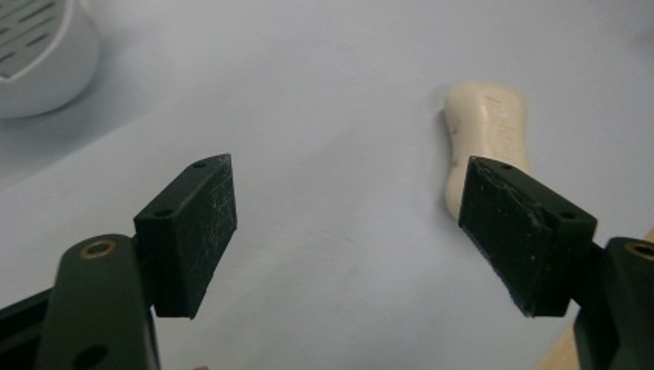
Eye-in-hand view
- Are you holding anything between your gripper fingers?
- No, nothing is gripped.
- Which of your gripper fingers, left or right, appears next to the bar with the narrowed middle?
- The right finger.
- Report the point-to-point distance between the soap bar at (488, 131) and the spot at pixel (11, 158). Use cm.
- 25.8 cm.
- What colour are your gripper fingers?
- My gripper fingers are black.
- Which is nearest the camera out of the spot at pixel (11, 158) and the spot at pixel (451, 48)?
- The spot at pixel (11, 158).
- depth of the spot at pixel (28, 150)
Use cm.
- 18.1 cm.
